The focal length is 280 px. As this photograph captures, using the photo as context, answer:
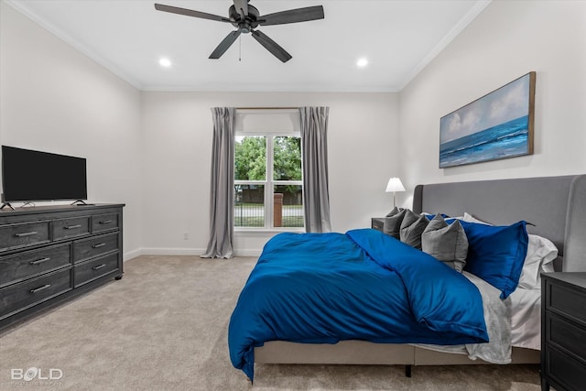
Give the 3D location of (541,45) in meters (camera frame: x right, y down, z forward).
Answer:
(1.81, -1.09, 2.01)

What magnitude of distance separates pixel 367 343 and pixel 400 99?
13.5 ft

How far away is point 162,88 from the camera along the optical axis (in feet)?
15.4

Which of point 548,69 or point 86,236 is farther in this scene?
point 86,236

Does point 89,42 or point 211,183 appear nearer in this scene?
point 89,42

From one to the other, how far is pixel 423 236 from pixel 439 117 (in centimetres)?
192

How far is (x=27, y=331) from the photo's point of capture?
223 cm

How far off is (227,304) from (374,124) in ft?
11.9

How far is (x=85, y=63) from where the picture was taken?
3549 mm

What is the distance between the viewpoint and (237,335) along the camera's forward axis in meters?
1.56

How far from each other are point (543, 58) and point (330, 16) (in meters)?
1.85

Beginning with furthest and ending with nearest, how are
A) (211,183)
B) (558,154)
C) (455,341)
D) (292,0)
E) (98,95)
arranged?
(211,183), (98,95), (292,0), (558,154), (455,341)

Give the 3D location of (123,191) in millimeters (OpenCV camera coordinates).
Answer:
(-2634, -57, 4273)

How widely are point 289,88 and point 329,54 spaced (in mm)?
1179

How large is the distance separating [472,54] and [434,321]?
266 centimetres

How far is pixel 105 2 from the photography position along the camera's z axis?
103 inches

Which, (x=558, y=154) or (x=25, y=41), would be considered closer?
(x=558, y=154)

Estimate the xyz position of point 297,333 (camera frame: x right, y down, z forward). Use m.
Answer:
(0.02, 0.79, 1.58)

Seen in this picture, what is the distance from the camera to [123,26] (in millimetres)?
3010

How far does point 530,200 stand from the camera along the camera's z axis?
6.46ft

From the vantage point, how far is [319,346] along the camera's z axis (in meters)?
1.65

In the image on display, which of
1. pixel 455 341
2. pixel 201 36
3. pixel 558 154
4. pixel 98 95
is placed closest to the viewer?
pixel 455 341

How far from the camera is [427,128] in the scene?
368cm
